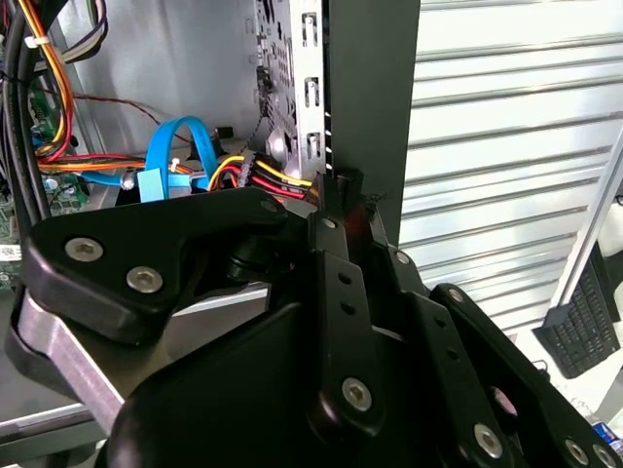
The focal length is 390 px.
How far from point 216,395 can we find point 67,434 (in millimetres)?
201

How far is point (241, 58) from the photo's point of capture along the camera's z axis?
291mm

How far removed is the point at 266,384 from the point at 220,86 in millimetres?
276

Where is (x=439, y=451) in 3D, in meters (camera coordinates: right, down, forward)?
(0.023, 0.039, 0.068)

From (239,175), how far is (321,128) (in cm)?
4.6

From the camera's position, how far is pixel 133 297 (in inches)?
2.63

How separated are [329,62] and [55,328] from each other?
121 mm

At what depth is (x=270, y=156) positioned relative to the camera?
0.891ft

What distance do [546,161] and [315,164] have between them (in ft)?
1.222

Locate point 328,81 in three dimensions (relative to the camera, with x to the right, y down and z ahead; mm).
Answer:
(7, -58, 148)

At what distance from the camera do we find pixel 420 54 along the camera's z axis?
32.5 centimetres

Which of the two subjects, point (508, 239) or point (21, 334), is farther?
point (508, 239)

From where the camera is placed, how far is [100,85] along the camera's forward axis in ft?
0.905

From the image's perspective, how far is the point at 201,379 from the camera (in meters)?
0.062

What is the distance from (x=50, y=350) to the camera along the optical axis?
7.2 centimetres

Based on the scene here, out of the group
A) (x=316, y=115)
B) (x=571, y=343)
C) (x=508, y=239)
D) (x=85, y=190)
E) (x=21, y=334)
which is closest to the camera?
(x=21, y=334)

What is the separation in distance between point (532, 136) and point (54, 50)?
0.420 metres

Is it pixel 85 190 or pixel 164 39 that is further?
pixel 85 190

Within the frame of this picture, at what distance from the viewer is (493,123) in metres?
0.381

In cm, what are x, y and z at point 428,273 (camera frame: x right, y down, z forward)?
(14.5, 5.1, 47.2)

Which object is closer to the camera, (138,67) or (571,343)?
(138,67)

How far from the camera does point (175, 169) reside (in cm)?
24.8

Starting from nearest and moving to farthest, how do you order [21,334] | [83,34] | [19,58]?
[21,334]
[19,58]
[83,34]
